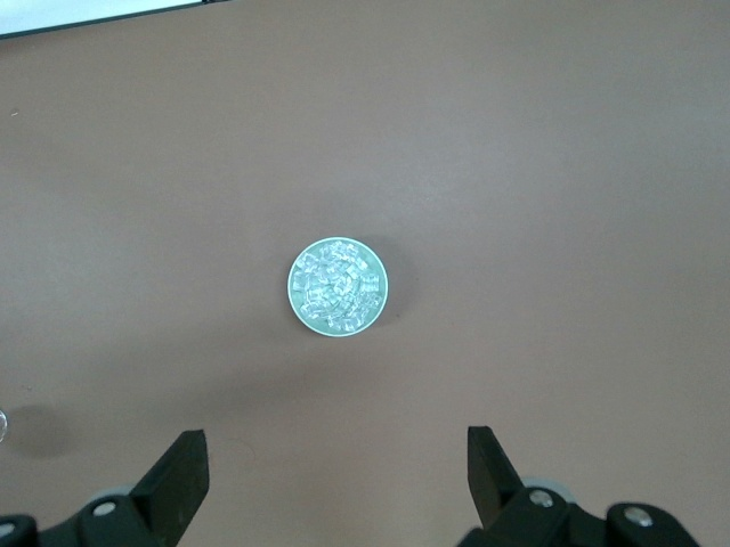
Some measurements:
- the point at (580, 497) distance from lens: 68 centimeters.
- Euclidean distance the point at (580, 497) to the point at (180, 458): 73 centimeters.
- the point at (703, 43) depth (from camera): 62 centimeters.
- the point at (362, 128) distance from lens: 63 centimeters.
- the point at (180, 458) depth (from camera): 13 centimeters.
